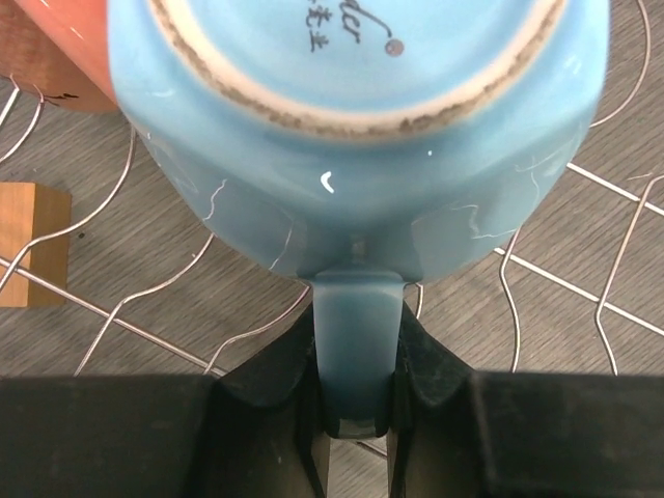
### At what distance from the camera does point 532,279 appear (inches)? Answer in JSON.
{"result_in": 7.9}

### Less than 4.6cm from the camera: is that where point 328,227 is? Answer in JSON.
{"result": false}

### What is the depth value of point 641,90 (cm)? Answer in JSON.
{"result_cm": 20.8}

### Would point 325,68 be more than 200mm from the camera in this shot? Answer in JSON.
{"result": false}

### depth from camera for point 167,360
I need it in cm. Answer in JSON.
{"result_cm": 20.4}

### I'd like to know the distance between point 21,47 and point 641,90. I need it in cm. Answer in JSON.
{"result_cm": 25.5}

